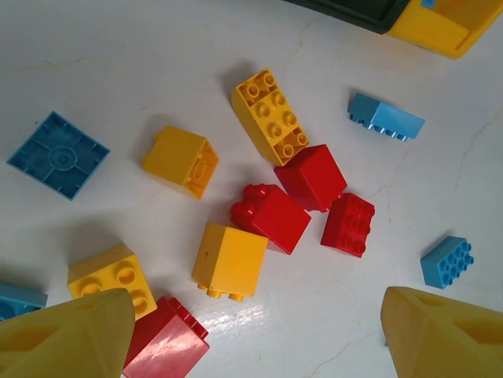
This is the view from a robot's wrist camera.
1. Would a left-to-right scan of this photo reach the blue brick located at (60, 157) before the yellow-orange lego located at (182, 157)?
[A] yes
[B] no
A
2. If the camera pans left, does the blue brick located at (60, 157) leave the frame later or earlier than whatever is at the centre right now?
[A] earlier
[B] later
B
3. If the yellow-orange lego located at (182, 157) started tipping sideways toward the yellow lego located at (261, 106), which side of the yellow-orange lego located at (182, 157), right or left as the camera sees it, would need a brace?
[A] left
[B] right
B
